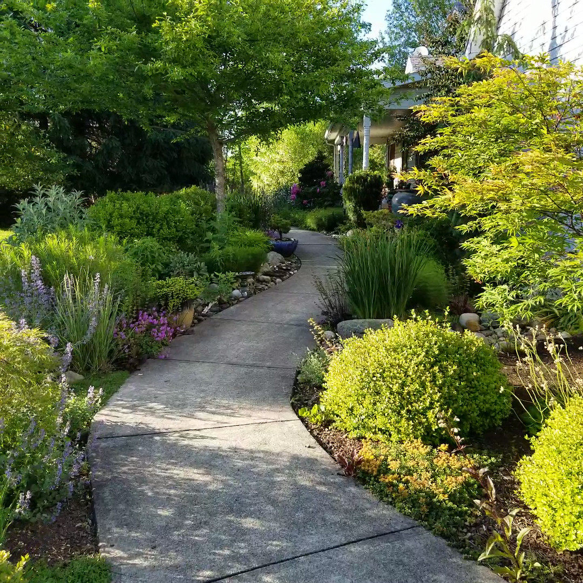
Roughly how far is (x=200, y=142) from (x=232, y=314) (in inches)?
553

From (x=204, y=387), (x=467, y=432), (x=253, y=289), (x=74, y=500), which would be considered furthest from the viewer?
(x=253, y=289)

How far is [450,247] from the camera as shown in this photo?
24.2 feet

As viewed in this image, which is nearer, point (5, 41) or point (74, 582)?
point (74, 582)

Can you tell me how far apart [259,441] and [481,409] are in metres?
1.51

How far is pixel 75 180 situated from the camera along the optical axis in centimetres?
1633

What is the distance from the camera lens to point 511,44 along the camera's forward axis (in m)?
7.41

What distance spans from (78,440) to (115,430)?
0.82 ft

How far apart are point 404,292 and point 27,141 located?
445 inches

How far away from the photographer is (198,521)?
8.29 feet

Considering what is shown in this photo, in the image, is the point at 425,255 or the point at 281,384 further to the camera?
the point at 425,255

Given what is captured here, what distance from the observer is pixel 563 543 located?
2240 mm

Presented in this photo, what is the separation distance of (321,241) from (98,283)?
8.89 metres

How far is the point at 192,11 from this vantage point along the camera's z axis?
759 centimetres

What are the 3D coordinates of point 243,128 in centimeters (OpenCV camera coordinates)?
(-92, -313, 951)

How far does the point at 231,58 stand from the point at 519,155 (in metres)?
5.94

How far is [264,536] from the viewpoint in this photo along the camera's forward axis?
2.43 m

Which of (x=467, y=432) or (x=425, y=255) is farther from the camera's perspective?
(x=425, y=255)

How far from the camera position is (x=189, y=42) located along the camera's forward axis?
23.8 feet

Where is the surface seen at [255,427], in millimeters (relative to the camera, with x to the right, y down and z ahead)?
(-256, 970, 3537)

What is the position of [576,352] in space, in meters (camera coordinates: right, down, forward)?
(2.73, 0.59, 4.74)

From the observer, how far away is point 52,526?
249cm

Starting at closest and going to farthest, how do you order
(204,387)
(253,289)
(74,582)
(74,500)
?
(74,582), (74,500), (204,387), (253,289)
